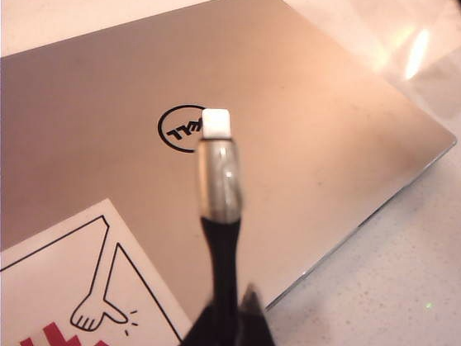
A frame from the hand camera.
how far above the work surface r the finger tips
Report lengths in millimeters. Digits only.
109
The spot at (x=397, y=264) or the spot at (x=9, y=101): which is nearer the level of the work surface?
spot at (x=397, y=264)
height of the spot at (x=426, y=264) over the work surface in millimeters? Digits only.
0
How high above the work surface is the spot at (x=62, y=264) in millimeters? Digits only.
21
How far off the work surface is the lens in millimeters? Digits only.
206
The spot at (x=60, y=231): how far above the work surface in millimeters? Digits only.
21
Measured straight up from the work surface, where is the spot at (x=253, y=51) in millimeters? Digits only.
22
